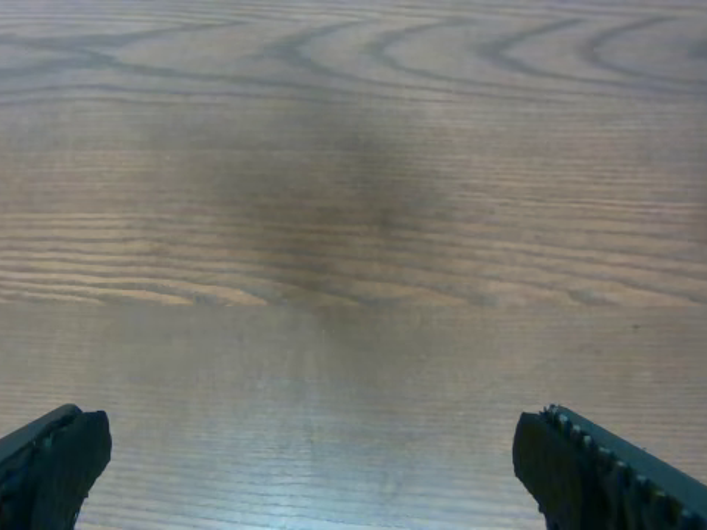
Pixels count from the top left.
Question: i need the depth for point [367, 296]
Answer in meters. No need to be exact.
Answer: 0.39 meters

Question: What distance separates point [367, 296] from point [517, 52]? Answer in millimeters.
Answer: 282 millimeters

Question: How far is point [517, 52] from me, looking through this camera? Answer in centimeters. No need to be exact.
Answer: 47 centimeters

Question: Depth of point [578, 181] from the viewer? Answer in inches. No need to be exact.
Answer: 17 inches

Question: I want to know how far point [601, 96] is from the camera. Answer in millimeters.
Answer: 456 millimeters

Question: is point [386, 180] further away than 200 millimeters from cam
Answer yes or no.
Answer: yes

